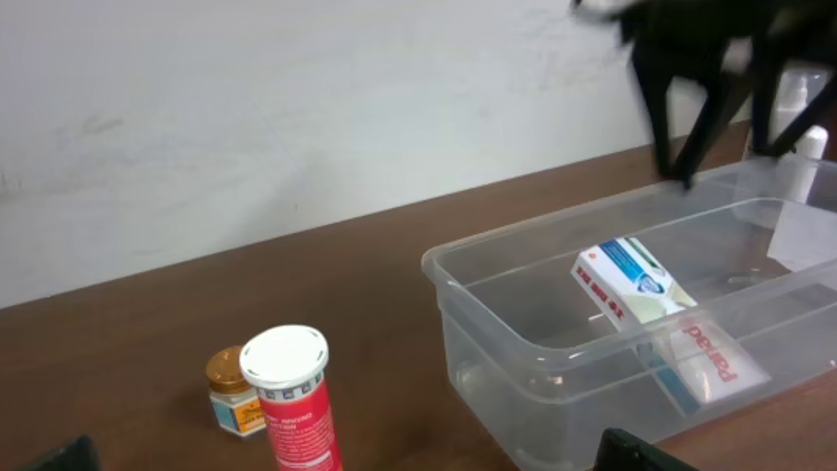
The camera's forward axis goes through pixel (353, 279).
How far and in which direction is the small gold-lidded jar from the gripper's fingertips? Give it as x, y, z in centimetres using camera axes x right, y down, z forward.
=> (-7.8, 3.8, 23.6)
